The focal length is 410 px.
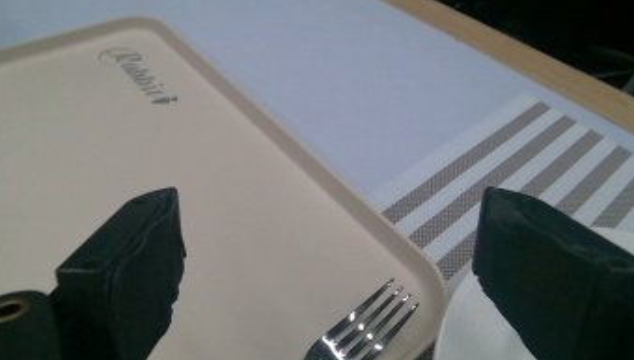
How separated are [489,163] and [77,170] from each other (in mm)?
289

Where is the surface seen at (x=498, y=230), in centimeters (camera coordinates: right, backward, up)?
(3.8, -8.7, -1.1)

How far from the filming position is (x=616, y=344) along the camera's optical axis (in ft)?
0.219

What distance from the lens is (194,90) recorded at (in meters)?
0.326

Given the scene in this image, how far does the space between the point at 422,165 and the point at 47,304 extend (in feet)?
0.881

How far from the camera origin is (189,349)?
0.623 feet

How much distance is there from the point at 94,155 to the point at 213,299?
0.138 metres

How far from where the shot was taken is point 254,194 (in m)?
0.259

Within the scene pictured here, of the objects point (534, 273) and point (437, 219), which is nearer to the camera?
point (534, 273)

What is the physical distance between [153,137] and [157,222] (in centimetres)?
22.9

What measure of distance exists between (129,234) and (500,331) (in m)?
0.174

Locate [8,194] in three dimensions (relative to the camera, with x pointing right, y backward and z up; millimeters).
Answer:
(-190, -236, -9)

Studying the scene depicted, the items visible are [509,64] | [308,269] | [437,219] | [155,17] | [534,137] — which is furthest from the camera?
[509,64]

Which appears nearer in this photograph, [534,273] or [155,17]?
[534,273]

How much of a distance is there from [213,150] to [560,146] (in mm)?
268

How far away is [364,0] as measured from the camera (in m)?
0.476

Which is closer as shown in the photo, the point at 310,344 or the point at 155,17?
the point at 310,344

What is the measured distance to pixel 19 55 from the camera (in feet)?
1.078

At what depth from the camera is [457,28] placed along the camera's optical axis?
45.7 centimetres

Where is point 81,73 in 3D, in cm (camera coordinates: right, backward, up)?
(-19.7, -32.6, 8.9)

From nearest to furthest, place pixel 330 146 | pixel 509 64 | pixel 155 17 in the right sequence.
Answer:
pixel 330 146 < pixel 155 17 < pixel 509 64

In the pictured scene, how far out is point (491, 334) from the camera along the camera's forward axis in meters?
0.183

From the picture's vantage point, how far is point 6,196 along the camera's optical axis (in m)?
0.236
